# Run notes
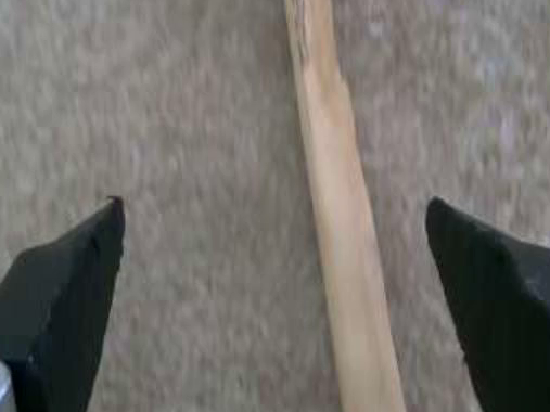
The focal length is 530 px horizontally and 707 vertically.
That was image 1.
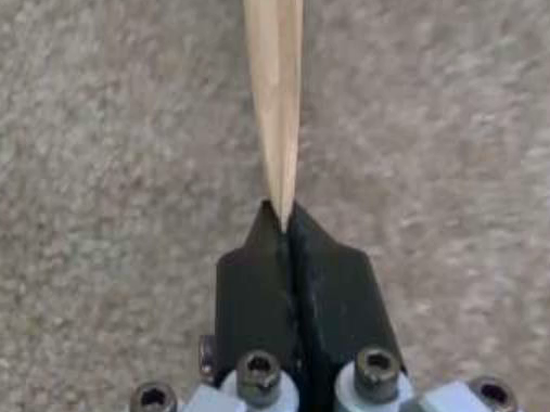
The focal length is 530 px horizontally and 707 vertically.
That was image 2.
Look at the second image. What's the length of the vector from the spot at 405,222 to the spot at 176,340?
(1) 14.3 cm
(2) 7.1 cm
2
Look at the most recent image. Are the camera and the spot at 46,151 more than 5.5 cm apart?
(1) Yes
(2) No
1
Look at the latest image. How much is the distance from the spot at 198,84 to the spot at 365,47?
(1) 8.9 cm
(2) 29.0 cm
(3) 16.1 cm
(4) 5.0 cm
4
